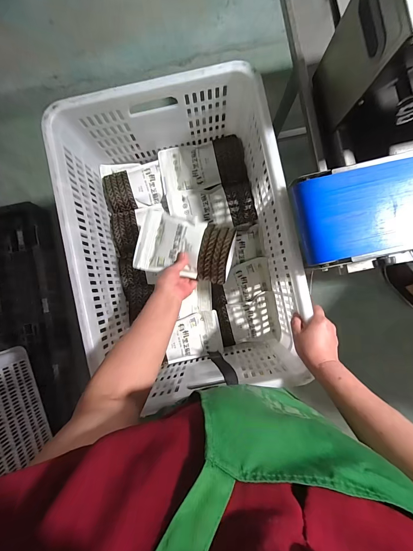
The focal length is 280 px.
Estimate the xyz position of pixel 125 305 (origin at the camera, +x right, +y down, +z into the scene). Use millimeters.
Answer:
(-209, 78, 721)

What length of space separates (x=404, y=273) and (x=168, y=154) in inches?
41.92

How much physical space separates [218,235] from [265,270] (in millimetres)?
216

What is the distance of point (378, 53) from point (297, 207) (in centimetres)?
22.4

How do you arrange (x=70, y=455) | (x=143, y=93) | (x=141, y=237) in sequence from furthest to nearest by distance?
(x=141, y=237) → (x=143, y=93) → (x=70, y=455)

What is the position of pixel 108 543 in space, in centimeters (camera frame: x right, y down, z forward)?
(-5.8, 15.8, 16.4)

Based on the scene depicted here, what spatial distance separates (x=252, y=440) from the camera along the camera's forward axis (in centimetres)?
23.6

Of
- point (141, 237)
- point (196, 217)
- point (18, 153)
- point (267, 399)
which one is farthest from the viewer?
point (18, 153)

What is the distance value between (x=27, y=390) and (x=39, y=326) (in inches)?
9.63

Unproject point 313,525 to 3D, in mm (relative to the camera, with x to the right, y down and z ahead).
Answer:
(70, 164, 182)

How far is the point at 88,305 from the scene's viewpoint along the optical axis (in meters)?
0.532

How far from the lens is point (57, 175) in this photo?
516 mm

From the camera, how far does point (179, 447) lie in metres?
0.226

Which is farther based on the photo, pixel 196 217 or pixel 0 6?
pixel 0 6

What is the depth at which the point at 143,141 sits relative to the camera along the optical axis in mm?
694

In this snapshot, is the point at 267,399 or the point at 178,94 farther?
the point at 178,94

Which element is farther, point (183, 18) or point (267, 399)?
point (183, 18)

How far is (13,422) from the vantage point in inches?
38.88

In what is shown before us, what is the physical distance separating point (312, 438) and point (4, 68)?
171.2 centimetres

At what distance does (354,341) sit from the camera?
1.253 metres

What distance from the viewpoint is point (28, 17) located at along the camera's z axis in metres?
1.275

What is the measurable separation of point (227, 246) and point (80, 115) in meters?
0.383

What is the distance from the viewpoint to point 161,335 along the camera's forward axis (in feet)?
1.541
